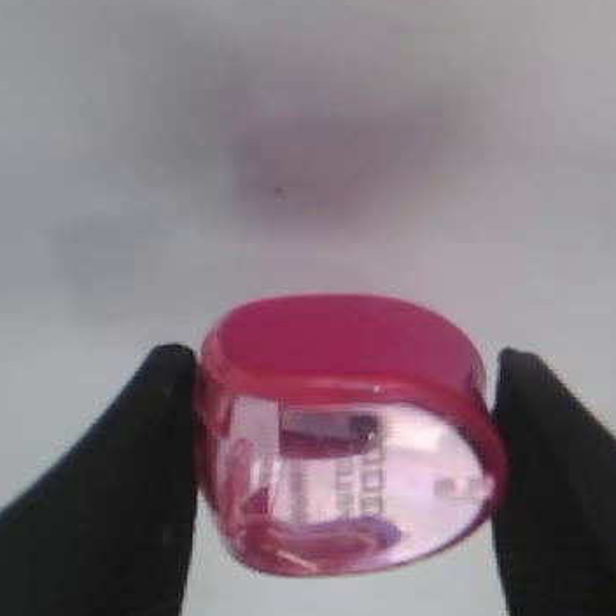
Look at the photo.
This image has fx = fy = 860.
Operator: From the camera, how far is the pink pencil sharpener (inches)? A rough figure will do. Number only.
Robot: 4
Operator: is the pink pencil sharpener over 0.6 inches wide
Reply YES or NO.
Robot: YES
